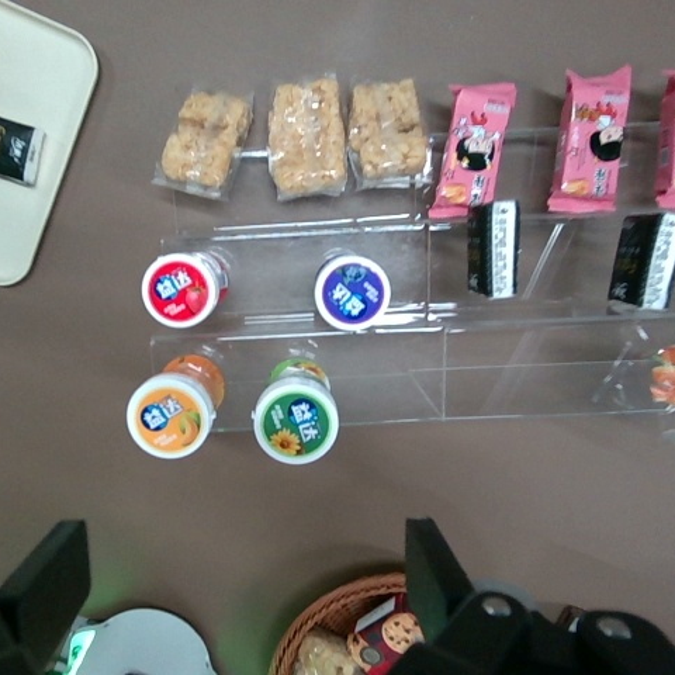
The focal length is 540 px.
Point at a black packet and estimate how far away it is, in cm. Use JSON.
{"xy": [494, 224], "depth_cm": 40.9}
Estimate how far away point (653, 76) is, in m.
0.519
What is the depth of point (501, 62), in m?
0.521
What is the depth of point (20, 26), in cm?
52.7
